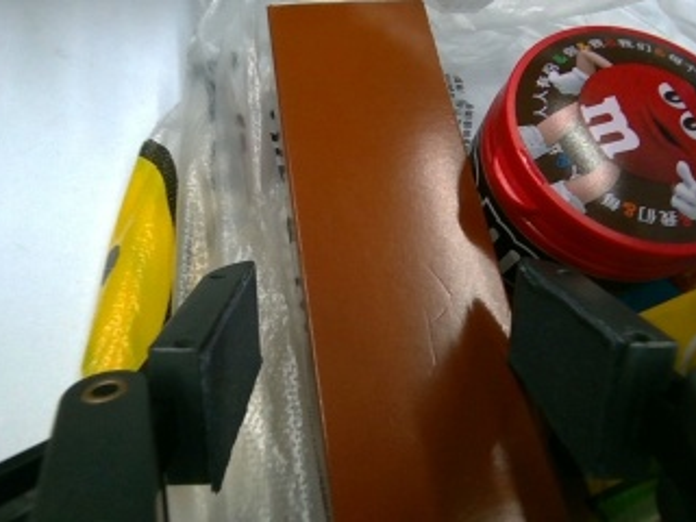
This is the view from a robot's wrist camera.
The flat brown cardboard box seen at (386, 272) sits 111 millimetres from the camera.
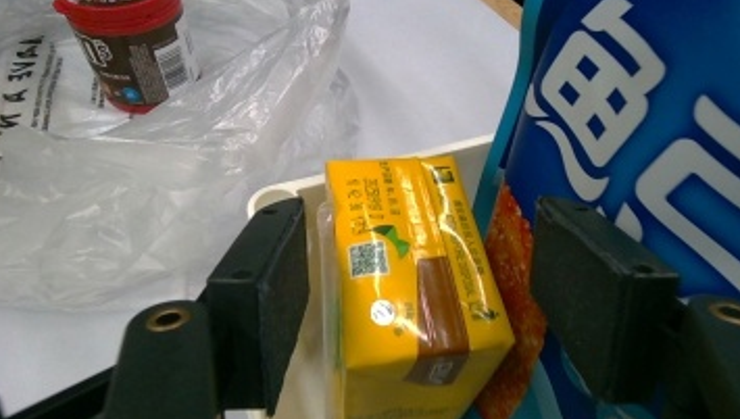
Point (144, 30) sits 265 millimetres from the camera.
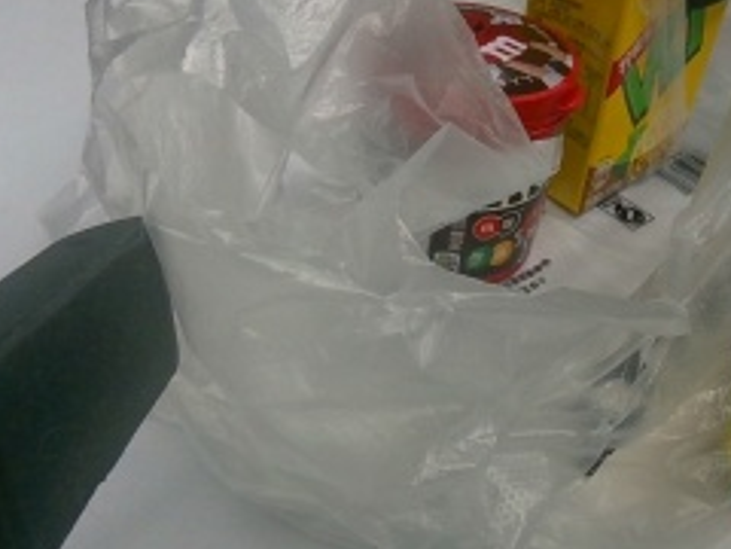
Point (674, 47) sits 226 millimetres from the camera.
